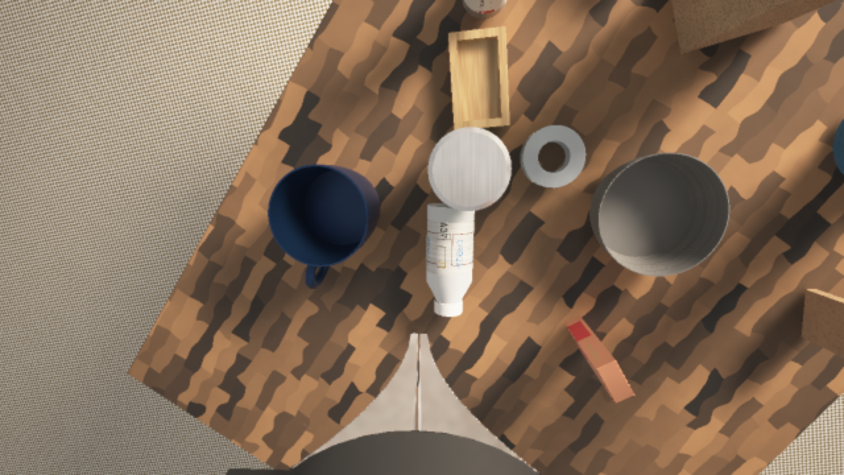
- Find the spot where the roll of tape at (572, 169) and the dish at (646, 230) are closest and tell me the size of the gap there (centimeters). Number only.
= 2.4
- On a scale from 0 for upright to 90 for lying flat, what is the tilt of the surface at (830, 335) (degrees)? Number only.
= 0
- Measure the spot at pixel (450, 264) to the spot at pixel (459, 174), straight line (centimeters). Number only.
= 11.7
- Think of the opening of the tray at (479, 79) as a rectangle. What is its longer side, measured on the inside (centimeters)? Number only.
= 7.7
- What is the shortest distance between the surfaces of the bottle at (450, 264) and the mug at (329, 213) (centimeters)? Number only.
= 5.2
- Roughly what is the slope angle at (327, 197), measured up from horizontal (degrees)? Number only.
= 0
